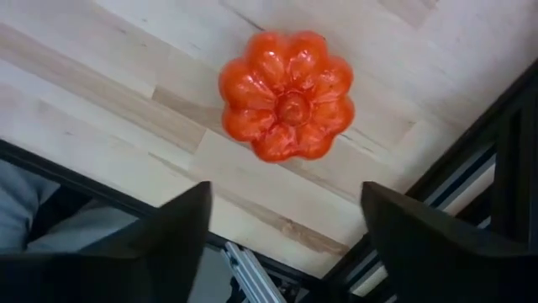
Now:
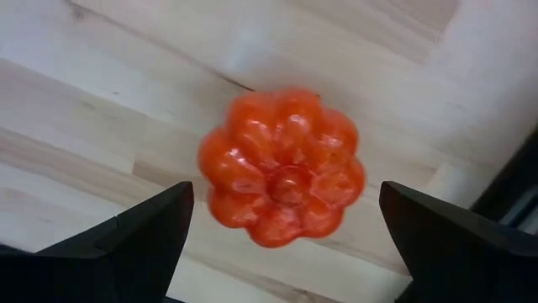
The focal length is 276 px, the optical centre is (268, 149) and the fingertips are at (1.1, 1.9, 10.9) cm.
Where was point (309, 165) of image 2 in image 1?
[311, 93]
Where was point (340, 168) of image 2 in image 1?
[334, 99]
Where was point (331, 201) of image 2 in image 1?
[325, 126]
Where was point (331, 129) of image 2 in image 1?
[332, 67]
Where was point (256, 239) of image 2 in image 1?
[259, 153]
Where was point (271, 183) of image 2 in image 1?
[279, 105]
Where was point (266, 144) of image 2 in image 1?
[279, 72]
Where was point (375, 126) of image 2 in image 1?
[368, 79]
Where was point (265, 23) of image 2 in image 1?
out of view
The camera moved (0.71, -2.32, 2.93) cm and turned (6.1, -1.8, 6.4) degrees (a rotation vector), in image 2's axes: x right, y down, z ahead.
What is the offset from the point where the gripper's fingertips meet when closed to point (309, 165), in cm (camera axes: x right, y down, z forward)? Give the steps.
In image 1: (311, 93)
Lens distortion: small
With the camera's turn undone = (311, 93) rotated by (-6.1, 1.8, -6.4) degrees = (314, 118)
Parallax in y = 118 − 165 = -47 px
Pixels from centre = 118 − 149 = -31 px
Depth = (focal length × move down − pixels from centre × move ahead) ÷ parallax = (276 × (-2.32) − (-31) × 2.93) ÷ (-47) = (-640.32 − (-90.83)) ÷ (-47) = -549.49 ÷ (-47) = 11.7 cm
Right of the camera = (x − centre x) × depth ÷ focal length = (309 − 268) × 11.7 ÷ 276 = 1.7 cm
Down from the camera = (y − centre y) × depth ÷ focal length = (165 − 149) × 11.7 ÷ 276 = 0.7 cm
From the fingertips = (right, down, depth) − fingertips = (1.7, 0.7, 11.7) − (1.1, 1.9, 10.9) = (0.6, -1.2, 0.8) cm
Between the fingers? maybe
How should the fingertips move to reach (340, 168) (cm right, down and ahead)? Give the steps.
In image 1: (334, 99)
Lens distortion: small
With the camera's turn undone = (334, 99) rotated by (-6.1, 1.8, -6.4) degrees = (338, 121)
Parallax in y = 121 − 168 = -47 px
Pixels from centre = 121 − 149 = -28 px
Depth = (focal length × move down − pixels from centre × move ahead) ÷ parallax = (276 × (-2.32) − (-28) × 2.93) ÷ (-47) = (-640.32 − (-82.04)) ÷ (-47) = -558.28 ÷ (-47) = 11.9 cm
Right of the camera = (x − centre x) × depth ÷ focal length = (340 − 268) × 11.9 ÷ 276 = 3.1 cm
Down from the camera = (y − centre y) × depth ÷ focal length = (168 − 149) × 11.9 ÷ 276 = 0.8 cm
From the fingertips = (right, down, depth) − fingertips = (3.1, 0.8, 11.9) − (1.1, 1.9, 10.9) = (2.0, -1.1, 1.0) cm
Between the fingers? maybe
